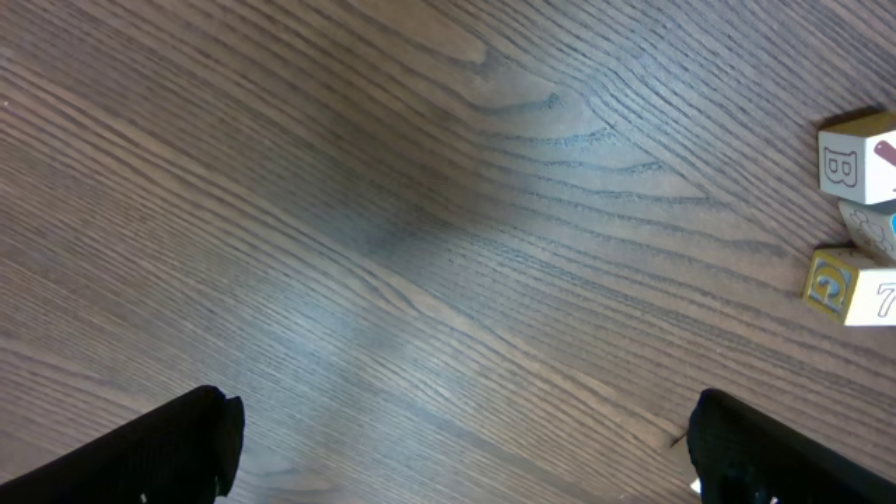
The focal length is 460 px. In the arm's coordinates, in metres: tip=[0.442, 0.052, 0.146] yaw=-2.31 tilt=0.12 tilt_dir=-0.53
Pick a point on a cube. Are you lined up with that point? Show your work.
Cube: pixel (857, 144)
Going straight down, the gripper lands at: (455, 219)
Error right in the image: about 0.171 m
Error up in the image: about 0.045 m
Image right, in the arm's axes = (cos(yaw), sin(yaw)) = (cos(-2.31), sin(-2.31)) = (-0.674, -0.739)
Image up, in the arm's axes = (-sin(yaw), cos(yaw)) = (0.739, -0.674)
Move = error right * image right + error up * image up = 0.171 * (-0.674, -0.739) + 0.045 * (0.739, -0.674) = (-0.082, -0.157) m
New position = tip + move = (0.442, 0.052) + (-0.082, -0.157) = (0.360, -0.105) m
Length of the move = sqrt((-0.082)^2 + (-0.157)^2) = 0.177 m
Lined up (within 0.02 m)? 0.177 >= 0.02, so no
